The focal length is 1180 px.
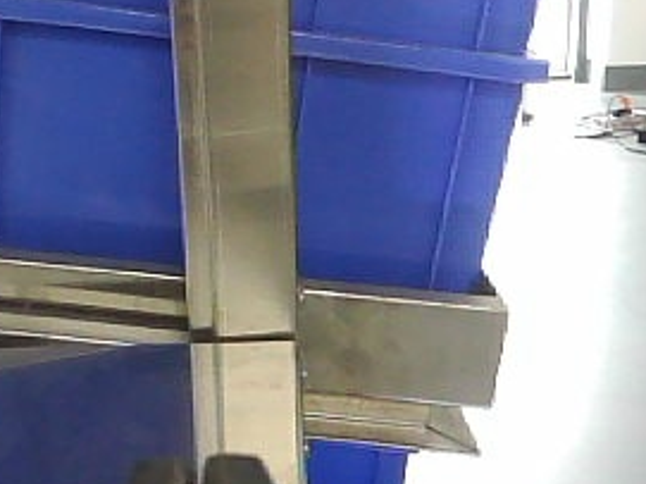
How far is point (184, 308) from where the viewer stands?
0.721 metres

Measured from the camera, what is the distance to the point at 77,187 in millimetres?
748

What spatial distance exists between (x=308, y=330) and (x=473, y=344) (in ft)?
0.337

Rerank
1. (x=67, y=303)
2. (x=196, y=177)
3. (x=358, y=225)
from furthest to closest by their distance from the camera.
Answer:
(x=358, y=225) → (x=67, y=303) → (x=196, y=177)

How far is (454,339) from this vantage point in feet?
2.457

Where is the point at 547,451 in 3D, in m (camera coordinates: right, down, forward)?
(0.461, 0.436, 2.503)

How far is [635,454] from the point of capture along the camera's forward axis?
2493 millimetres

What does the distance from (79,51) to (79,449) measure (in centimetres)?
27.8

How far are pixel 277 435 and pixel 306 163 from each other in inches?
9.54

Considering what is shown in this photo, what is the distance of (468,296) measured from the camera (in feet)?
2.500

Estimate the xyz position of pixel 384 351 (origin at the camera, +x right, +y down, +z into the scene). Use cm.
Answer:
(3.9, 7.0, 75.0)

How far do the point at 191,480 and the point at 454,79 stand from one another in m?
0.648

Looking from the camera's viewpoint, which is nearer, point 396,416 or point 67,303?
point 67,303

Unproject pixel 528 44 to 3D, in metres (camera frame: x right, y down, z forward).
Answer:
(0.123, -0.120, 0.730)

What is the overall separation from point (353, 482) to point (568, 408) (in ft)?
4.536

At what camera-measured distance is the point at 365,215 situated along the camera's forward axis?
30.39 inches

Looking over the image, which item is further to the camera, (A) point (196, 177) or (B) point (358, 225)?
(B) point (358, 225)

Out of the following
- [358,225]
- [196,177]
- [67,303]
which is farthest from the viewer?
[358,225]

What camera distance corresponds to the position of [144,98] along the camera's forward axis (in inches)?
28.75

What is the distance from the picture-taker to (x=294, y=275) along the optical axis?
671mm

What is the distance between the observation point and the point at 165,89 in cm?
72.9
